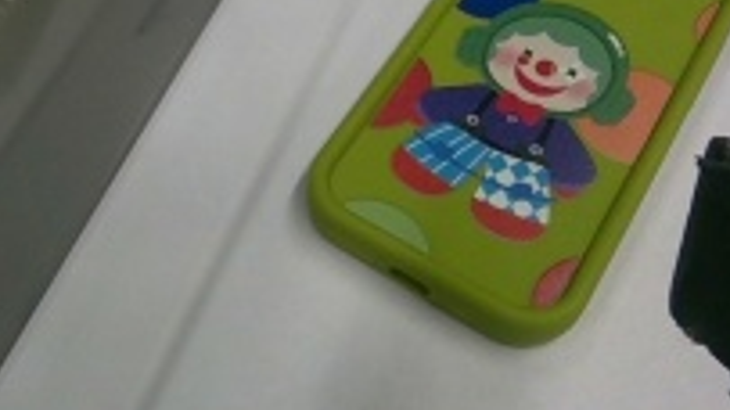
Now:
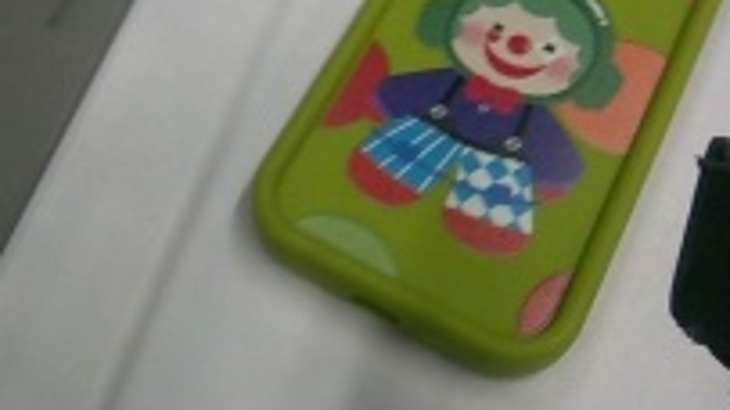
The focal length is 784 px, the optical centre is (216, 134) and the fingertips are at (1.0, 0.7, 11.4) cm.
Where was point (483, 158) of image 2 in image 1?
[508, 160]
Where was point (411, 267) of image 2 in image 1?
[442, 247]
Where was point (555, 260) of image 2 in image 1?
[567, 248]
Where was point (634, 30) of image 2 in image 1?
[647, 61]
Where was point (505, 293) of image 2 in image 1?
[522, 272]
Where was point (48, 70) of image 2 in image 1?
[135, 69]
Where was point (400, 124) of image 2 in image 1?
[439, 128]
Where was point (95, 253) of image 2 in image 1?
[167, 228]
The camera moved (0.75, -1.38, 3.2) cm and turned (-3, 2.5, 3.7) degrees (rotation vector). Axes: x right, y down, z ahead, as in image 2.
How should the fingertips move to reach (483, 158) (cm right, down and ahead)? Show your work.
Same point in image 1: (508, 160)
Lens distortion: small
Corrected for the turn = (508, 160) rotated by (3, -2.5, -3.7) degrees = (469, 101)
Parallax in y = 101 - 158 = -57 px
Pixels from centre = 101 - 134 = -33 px
Depth = (focal length · move down - pixels from centre · move ahead) / parallax = (784 · (-1.38) - (-33) · 3.2) / (-57) = (-1081.92 - (-105.6)) / (-57) = -976.32 / (-57) = 17.1 cm
Right of the camera = (x - centre x) · depth / focal length = (483 - 216) · 17.1 / 784 = 5.8 cm
Down from the camera = (y - centre y) · depth / focal length = (158 - 134) · 17.1 / 784 = 0.5 cm
Offset = (right, down, depth) - fingertips = (5.8, 0.5, 17.1) - (1.0, 0.7, 11.4) = (4.8, -0.2, 5.7) cm
Is that point where the fingertips would close? no
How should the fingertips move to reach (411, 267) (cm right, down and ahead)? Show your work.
Same point in image 1: (442, 247)
Lens distortion: small
Corrected for the turn = (442, 247) rotated by (3, -2.5, -3.7) degrees = (410, 191)
Parallax in y = 191 - 267 = -76 px
Pixels from centre = 191 - 134 = 57 px
Depth = (focal length · move down - pixels from centre · move ahead) / parallax = (784 · (-1.38) - 57 · 3.2) / (-76) = (-1081.92 - 182.4) / (-76) = -1264.32 / (-76) = 16.6 cm
Right of the camera = (x - centre x) · depth / focal length = (411 - 216) · 16.6 / 784 = 4.1 cm
Down from the camera = (y - centre y) · depth / focal length = (267 - 134) · 16.6 / 784 = 2.8 cm
Offset = (right, down, depth) - fingertips = (4.1, 2.8, 16.6) - (1.0, 0.7, 11.4) = (3.1, 2.1, 5.2) cm
Is that point where the fingertips would close? no
